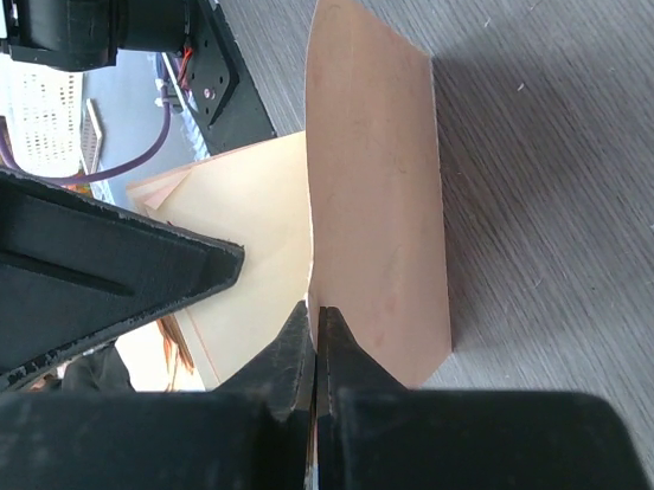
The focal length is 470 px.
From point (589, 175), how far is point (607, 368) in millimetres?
82

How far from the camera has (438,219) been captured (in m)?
0.240

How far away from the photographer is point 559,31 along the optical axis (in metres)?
0.188

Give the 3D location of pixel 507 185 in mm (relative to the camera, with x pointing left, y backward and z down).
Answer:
(-84, -217, -28)

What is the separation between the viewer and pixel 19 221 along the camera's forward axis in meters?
0.133

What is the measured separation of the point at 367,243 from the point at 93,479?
0.454 ft

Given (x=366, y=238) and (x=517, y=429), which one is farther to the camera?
(x=366, y=238)

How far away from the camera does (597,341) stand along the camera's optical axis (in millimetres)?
196

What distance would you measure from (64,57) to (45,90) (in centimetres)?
56.8

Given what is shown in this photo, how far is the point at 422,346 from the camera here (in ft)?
0.714

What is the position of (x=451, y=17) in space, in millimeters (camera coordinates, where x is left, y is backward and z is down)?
(-60, -225, -110)

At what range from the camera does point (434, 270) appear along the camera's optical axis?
233 millimetres

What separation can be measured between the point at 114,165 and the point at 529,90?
26.60 inches

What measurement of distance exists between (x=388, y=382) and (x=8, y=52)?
1.287 feet

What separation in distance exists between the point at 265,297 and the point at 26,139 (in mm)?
918

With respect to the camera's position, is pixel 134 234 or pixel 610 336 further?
pixel 610 336

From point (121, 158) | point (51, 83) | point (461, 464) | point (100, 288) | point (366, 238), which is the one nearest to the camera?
point (461, 464)

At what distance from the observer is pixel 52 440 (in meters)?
0.032

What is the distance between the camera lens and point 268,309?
6.24 inches

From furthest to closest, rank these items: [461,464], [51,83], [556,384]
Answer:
1. [51,83]
2. [556,384]
3. [461,464]

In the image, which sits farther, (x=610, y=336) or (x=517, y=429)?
(x=610, y=336)

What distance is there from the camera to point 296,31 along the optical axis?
0.320 metres

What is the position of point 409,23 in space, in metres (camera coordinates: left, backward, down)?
(-0.043, -0.246, -0.117)
